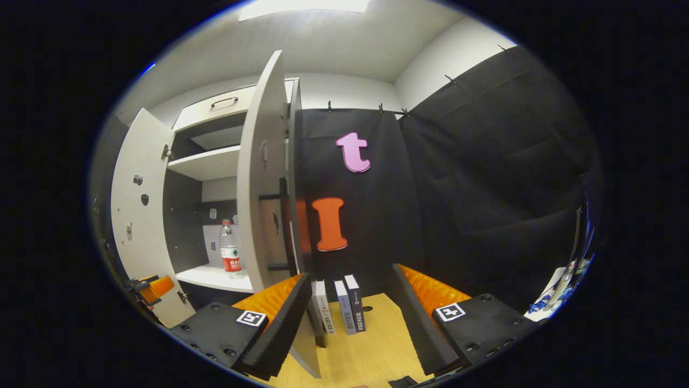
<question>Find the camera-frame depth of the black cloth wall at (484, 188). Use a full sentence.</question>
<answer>The depth of the black cloth wall at (484, 188) is 54.1 centimeters.</answer>
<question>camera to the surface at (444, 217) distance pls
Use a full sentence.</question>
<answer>The camera is separated from the surface at (444, 217) by 75.7 centimeters.</answer>
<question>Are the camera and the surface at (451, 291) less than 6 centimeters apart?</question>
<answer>No</answer>
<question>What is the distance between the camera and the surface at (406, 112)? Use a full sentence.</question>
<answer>The distance from the camera to the surface at (406, 112) is 99.1 centimeters.</answer>
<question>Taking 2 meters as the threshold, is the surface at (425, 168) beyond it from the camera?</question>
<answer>No</answer>
